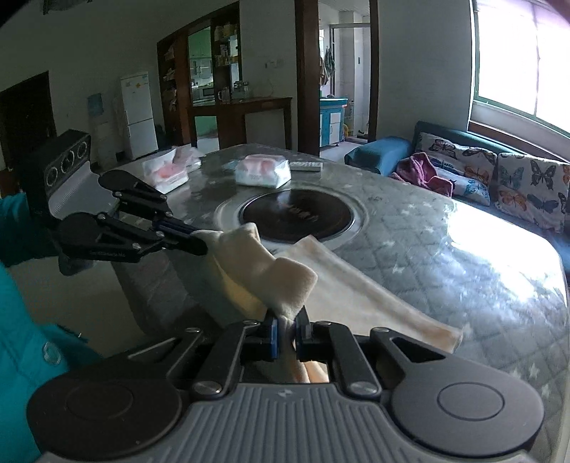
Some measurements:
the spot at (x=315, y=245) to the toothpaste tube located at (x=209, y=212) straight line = No toothpaste tube in view
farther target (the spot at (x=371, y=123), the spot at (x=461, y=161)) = The spot at (x=371, y=123)
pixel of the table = (x=463, y=256)
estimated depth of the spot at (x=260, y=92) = 9.1 feet
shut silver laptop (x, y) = Shut silver laptop not found
